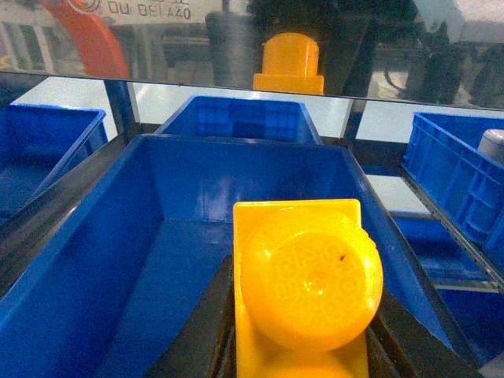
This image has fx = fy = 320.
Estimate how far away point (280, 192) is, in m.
0.587
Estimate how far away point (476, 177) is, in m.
0.622
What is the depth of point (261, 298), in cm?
6.6
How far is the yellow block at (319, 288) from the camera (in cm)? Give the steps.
Real span: about 3.2 cm
Edge pixels: (234, 288), (382, 288)
Span in the image = 382 - 234 = 148 px
Distance from the camera = focal length * real span / span in the image = 320 * 3.2 / 148 = 6.9 cm
